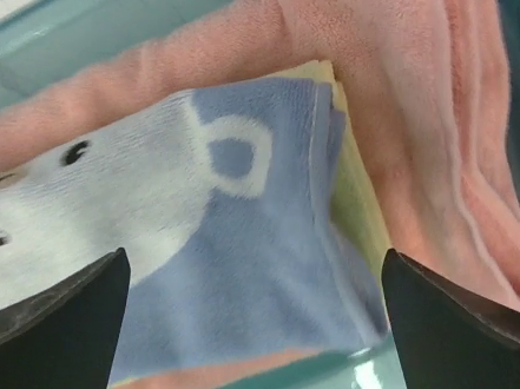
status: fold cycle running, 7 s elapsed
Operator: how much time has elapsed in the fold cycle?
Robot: 7 s
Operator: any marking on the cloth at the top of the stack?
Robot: Yes, it has a whitish design that includes a ring shape and some small dark spots.
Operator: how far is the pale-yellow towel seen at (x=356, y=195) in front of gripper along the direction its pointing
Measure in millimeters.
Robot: 51 mm
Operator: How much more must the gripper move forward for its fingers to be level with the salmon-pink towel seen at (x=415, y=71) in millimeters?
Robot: 58 mm
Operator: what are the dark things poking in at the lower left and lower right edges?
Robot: They look like the gripper's two fingers.
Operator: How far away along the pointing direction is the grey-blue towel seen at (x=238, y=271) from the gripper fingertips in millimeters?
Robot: 28 mm
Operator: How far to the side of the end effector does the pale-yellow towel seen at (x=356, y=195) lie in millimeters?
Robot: 44 mm to the right
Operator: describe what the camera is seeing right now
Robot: A close-up of folded cloths in blue, pale yellow and pink on a teal surface, with dark gripper fingers on both sides.
